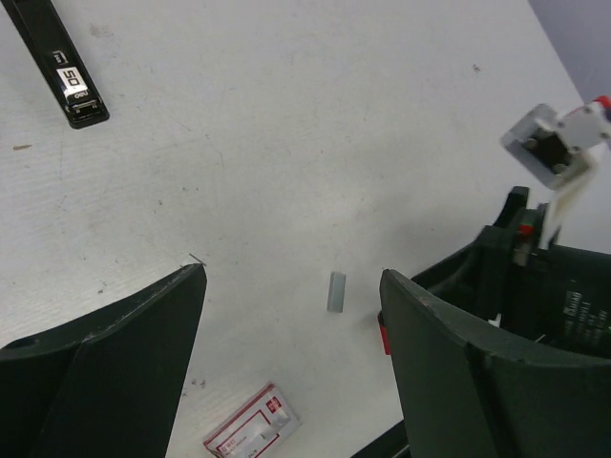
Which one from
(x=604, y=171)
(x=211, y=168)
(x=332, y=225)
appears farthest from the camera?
(x=604, y=171)

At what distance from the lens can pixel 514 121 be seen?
49.9 centimetres

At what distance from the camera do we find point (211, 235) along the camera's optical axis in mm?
328

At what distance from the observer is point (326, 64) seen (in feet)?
1.36

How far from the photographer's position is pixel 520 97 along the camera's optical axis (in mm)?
517

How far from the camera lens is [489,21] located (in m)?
0.54

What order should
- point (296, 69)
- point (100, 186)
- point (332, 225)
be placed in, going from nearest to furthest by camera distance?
point (100, 186)
point (332, 225)
point (296, 69)

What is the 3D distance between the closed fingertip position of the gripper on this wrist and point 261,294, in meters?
0.19

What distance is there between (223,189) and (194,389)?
0.17 meters

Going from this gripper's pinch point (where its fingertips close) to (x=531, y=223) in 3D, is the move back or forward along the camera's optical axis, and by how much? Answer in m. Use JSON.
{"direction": "forward", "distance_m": 0.061}

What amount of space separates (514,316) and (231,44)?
0.35 metres

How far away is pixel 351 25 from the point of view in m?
0.44

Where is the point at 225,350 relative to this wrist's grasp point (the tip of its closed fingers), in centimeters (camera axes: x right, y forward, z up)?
(-5.9, 15.9, -7.9)

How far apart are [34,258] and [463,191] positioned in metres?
0.42

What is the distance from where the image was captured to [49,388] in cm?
6.1

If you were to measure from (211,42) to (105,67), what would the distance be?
0.10 metres

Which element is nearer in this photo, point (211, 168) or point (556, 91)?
point (211, 168)

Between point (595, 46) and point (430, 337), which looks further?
point (595, 46)

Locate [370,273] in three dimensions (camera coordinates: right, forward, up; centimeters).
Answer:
(6.6, 37.0, -3.9)

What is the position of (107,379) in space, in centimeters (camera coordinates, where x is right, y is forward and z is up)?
(-4.2, 7.9, -3.1)

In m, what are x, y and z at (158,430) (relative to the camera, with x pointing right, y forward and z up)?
(-0.041, 0.106, -0.057)

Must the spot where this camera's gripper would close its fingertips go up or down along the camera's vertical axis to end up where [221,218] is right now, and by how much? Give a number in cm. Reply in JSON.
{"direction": "up", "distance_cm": 3.1}

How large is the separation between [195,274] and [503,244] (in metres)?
0.15

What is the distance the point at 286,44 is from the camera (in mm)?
405

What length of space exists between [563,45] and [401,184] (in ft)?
1.43

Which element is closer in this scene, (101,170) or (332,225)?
(101,170)

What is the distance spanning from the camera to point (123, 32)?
0.35m
